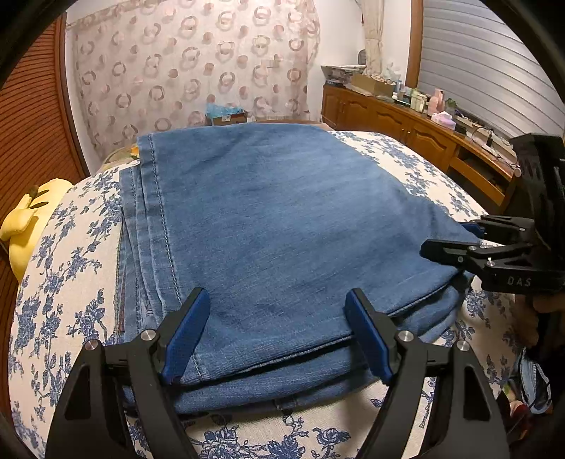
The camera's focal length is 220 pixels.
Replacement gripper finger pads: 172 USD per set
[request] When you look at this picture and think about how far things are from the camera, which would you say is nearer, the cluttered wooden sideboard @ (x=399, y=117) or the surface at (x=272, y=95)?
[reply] Closer: the cluttered wooden sideboard @ (x=399, y=117)
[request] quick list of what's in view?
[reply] folded denim, patterned cloth, wooden sideboard, curtain, yellow plush-looking item, window blind, grippers
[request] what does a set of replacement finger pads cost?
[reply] A set costs 172 USD.
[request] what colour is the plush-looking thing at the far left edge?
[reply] yellow
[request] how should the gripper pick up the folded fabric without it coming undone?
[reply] Pinch all the layers together at a folded edge and lift slowly, supporting it from below if possible.
